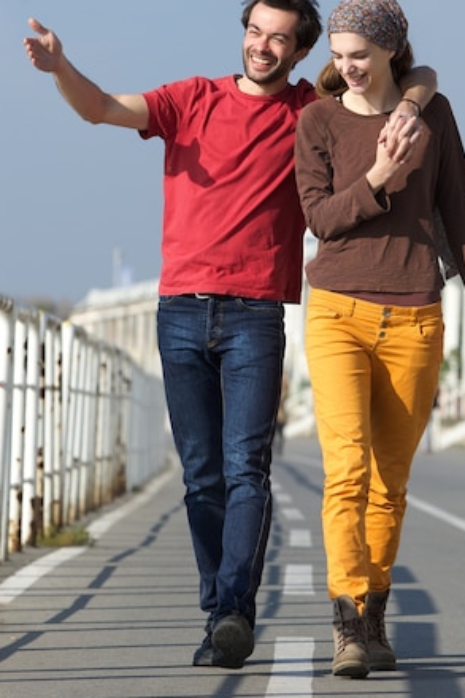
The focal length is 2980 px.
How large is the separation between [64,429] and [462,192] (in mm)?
11620

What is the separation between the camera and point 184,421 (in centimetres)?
981

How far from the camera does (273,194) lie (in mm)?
9726

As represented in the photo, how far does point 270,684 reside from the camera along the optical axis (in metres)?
8.90

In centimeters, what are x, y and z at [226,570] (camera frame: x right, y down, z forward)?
(-2, 70, 950)

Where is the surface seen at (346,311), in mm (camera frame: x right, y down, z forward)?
(360, -118, 9390)

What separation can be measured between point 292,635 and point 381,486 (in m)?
1.46

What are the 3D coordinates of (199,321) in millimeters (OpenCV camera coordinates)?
(-108, -90, 9661)

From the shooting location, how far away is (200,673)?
9.28 m

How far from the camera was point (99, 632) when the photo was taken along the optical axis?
1103 centimetres

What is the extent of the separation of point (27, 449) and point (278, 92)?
28.3 ft

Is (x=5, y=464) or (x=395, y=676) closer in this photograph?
(x=395, y=676)

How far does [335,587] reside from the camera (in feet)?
30.3

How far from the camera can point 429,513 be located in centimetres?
2568

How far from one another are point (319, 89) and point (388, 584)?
161cm

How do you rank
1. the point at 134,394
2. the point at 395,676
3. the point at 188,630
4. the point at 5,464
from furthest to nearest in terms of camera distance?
the point at 134,394, the point at 5,464, the point at 188,630, the point at 395,676

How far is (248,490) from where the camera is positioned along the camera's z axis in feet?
31.5

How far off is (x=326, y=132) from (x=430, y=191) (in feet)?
1.42

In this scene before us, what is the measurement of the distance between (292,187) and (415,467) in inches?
1581

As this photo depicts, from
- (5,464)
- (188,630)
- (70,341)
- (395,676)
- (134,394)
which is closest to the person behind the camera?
(395,676)

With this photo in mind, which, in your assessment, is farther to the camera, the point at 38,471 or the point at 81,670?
the point at 38,471

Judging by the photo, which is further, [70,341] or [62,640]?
[70,341]

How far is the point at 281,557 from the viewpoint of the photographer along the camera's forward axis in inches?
689
